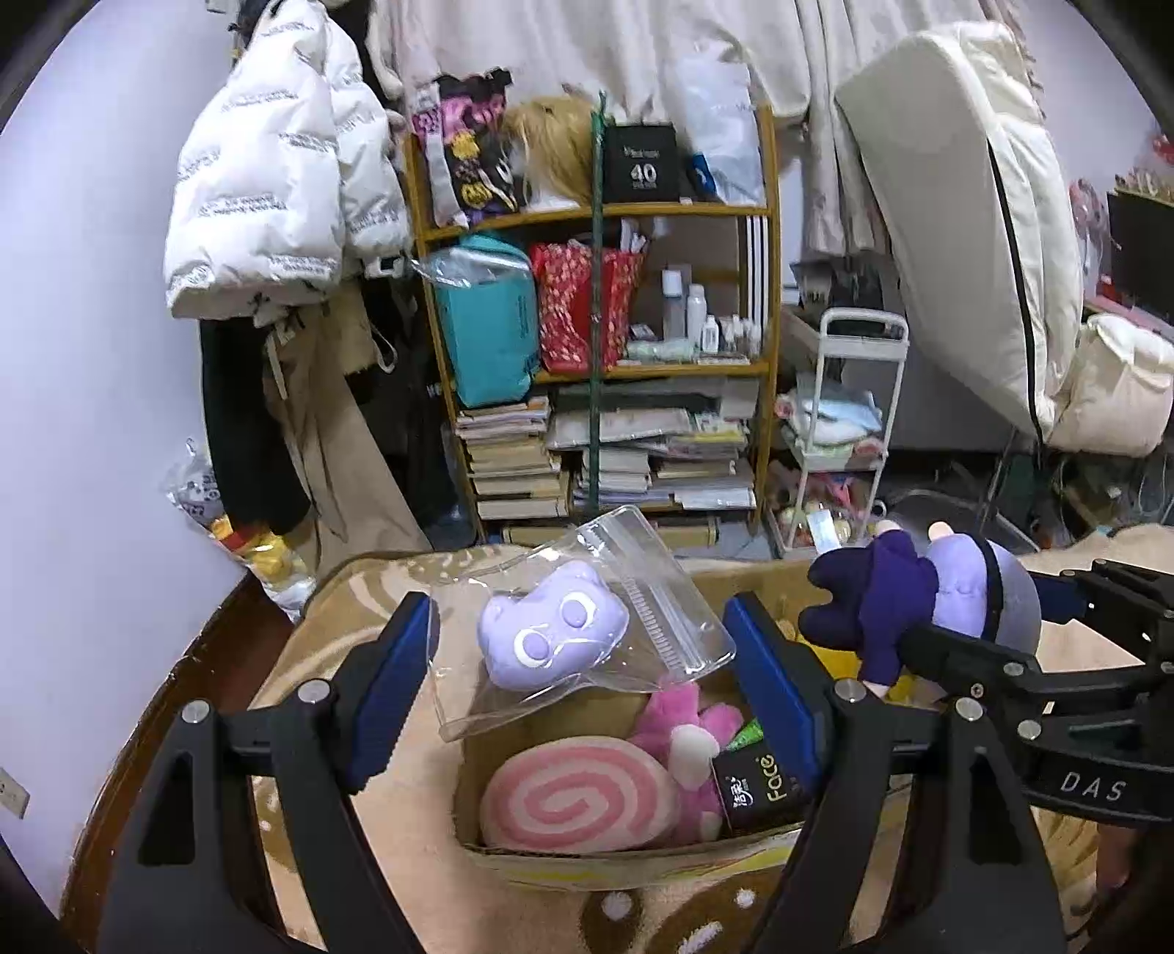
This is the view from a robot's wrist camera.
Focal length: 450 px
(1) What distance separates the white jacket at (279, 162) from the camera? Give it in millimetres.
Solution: Approx. 406 millimetres.
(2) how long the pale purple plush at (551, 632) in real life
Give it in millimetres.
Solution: Approx. 37 millimetres.
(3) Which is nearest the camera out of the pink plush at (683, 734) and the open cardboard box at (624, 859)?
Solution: The open cardboard box.
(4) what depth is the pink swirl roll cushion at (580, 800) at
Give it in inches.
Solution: Approx. 5.5 inches.
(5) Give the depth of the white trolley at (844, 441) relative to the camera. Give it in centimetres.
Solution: Approx. 75.2 centimetres.
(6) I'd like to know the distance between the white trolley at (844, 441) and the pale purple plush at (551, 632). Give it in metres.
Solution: Approx. 0.830 metres.
